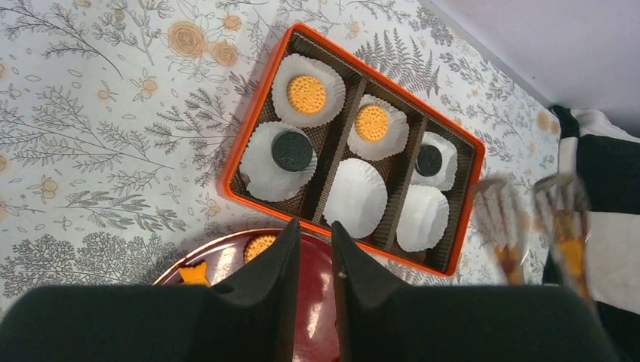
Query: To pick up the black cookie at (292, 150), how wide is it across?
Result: Approximately 0.046 meters.
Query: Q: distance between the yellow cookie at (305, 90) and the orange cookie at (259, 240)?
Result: Approximately 0.184 meters.
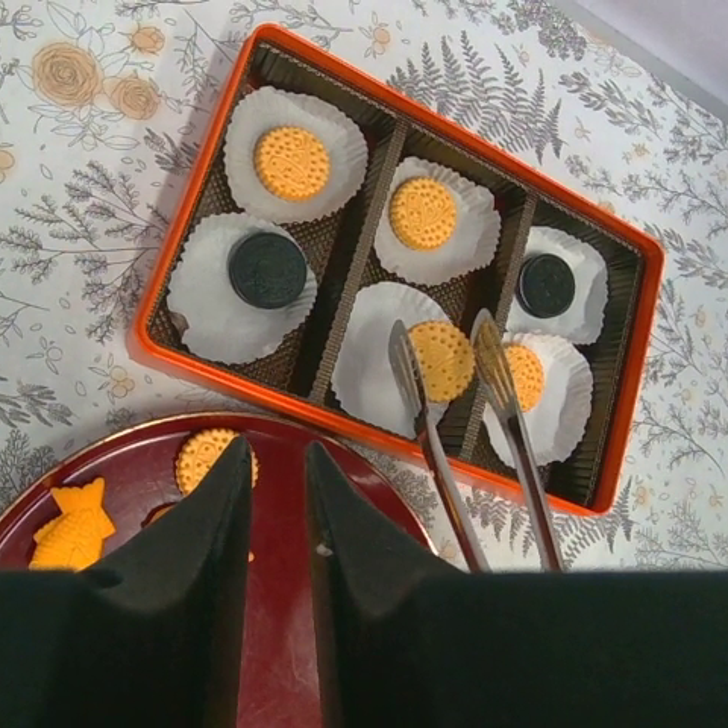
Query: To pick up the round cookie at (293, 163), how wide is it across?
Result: Approximately 0.048 meters.
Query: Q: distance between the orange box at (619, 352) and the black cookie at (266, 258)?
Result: Approximately 0.257 meters.
